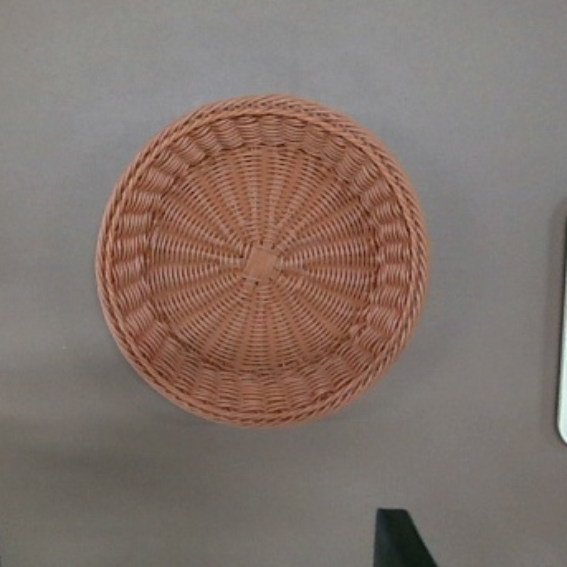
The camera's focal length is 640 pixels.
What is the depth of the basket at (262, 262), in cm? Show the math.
Real size ≈ 29.0 cm
Edges: (145, 378), (379, 144)
Apparent size = √((379 − 145)² + (378 − 144)²) = 331 px
Depth = focal length × real size / apparent size = 640 × 29.0 / 331 = 56.1 cm
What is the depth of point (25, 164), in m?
0.603
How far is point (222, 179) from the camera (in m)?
0.595
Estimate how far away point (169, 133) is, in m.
0.544
